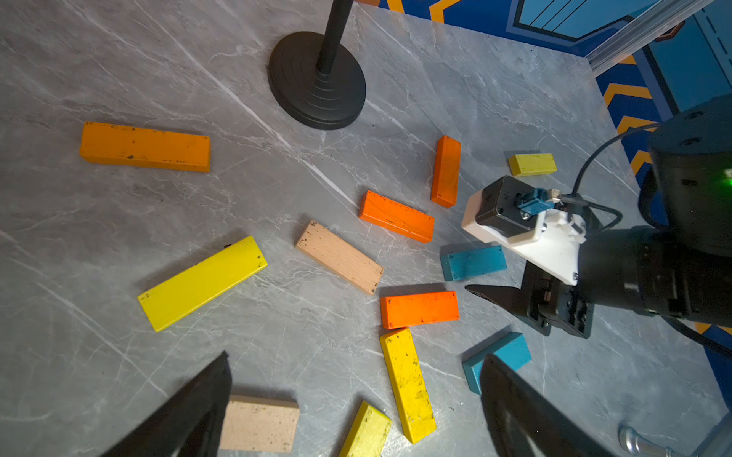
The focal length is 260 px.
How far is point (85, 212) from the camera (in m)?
0.200
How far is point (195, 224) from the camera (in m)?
0.225
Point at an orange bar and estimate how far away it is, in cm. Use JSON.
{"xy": [446, 178], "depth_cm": 32.8}
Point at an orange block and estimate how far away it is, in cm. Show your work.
Position in the image: (382, 211)
Opposite edges: (392, 230), (403, 204)
Span in pixels = sqrt((403 - 392)^2 + (230 - 204)^2) = 28 px
True span ≈ 3.2 cm
Depth = focal length * true span / span in pixels = 260 * 3.2 / 28 = 29.7 cm
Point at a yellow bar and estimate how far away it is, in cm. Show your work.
Position in the image: (174, 299)
Opposite edges: (194, 266), (212, 299)
Span in pixels = sqrt((212 - 194)^2 + (299 - 266)^2) = 38 px
True span ≈ 2.9 cm
Depth = focal length * true span / span in pixels = 260 * 2.9 / 38 = 19.8 cm
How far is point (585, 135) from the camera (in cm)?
50.7
